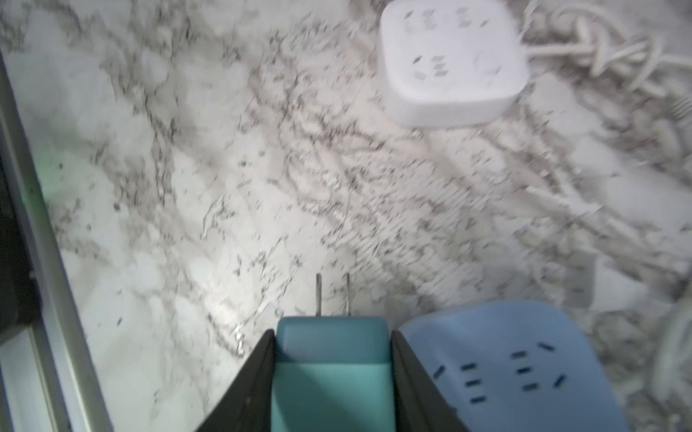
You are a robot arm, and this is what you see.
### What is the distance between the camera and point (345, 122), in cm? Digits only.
19.4

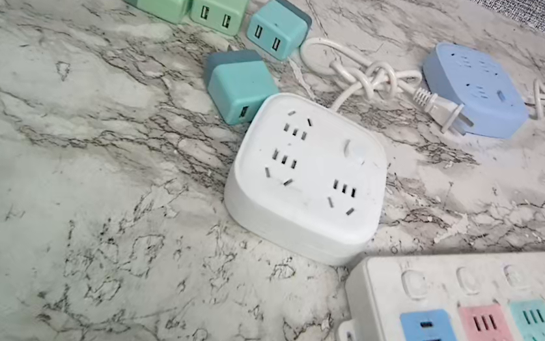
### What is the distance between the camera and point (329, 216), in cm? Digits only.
25.6

